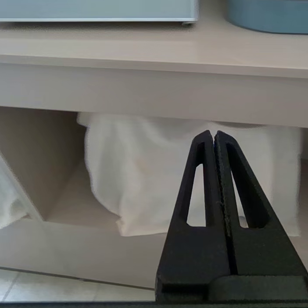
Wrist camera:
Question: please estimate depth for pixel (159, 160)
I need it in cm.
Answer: 68.9 centimetres

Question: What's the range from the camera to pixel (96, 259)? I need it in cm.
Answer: 94.7 centimetres

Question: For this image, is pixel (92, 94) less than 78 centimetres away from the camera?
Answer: yes

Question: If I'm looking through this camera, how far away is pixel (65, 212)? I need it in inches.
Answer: 33.7 inches

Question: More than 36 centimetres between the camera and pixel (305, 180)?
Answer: yes

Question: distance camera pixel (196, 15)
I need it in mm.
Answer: 464 millimetres

